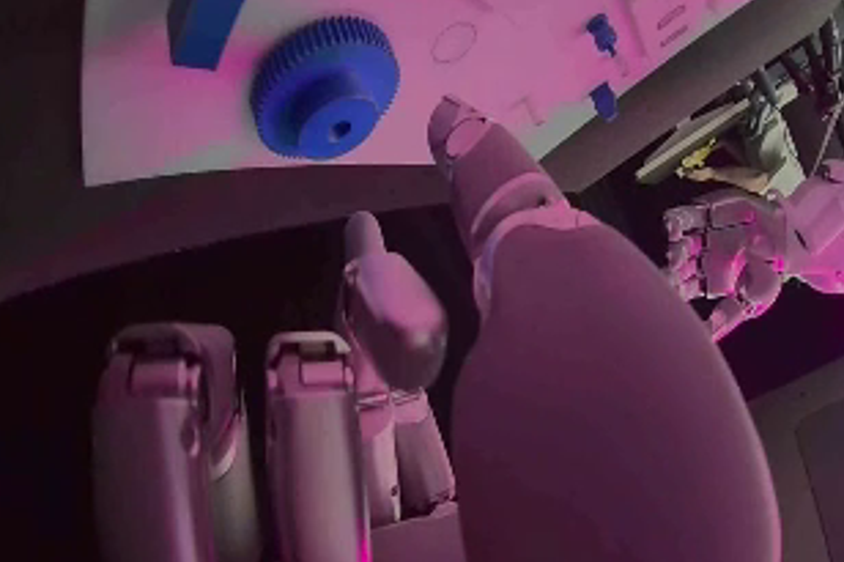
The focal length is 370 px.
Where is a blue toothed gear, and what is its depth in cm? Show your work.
Position in the image: (319, 94)
Edges: (296, 30), (353, 145)
Size in the image = √((353 - 296)² + (145 - 30)²) = 128 px
True size ≈ 4.5 cm
Depth = focal length × true size / size in the image = 370 × 4.5 / 128 = 13.0 cm
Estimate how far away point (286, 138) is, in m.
0.134
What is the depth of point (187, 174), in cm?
13.7
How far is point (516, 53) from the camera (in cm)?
19.0
